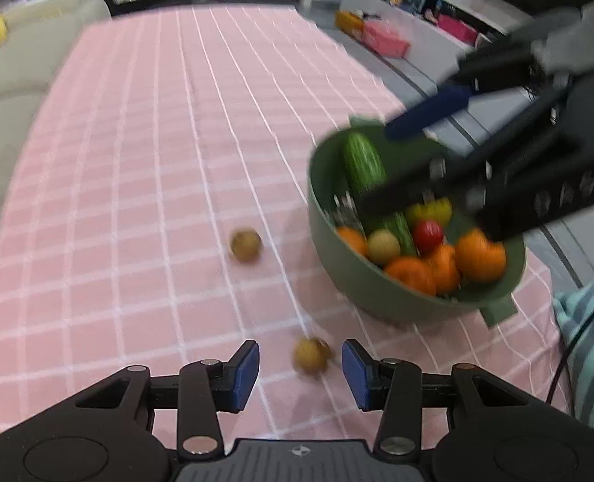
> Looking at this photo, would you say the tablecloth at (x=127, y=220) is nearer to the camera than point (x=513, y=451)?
no
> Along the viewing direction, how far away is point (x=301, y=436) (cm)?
Somewhere near 19.6 cm.
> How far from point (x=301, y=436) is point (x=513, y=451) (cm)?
Estimated: 17.9 cm.
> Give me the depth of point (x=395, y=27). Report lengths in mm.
Close to 1792 mm.
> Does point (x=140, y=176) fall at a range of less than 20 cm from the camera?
no
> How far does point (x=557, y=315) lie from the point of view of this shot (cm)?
The camera is 29.5 cm from point (x=557, y=315).
